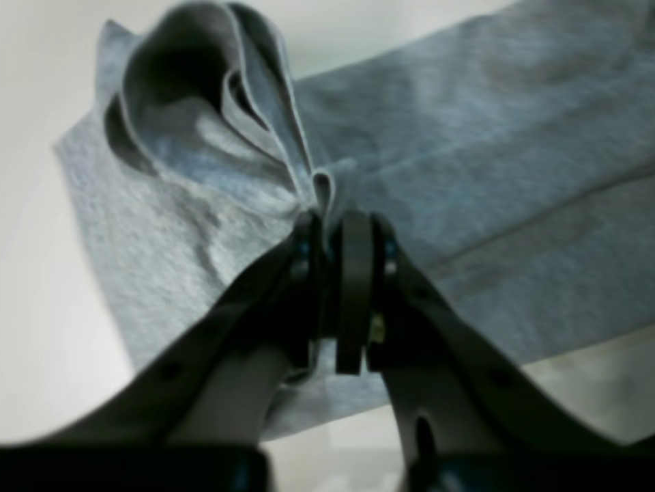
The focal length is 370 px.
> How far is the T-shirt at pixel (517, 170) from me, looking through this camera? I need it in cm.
The T-shirt at pixel (517, 170) sits about 15.0 centimetres away.
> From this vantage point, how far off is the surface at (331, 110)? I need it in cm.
It's roughly 16.8 centimetres from the lens.
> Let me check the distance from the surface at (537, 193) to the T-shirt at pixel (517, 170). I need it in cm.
I get 1.2 centimetres.
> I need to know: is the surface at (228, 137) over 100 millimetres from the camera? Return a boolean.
True
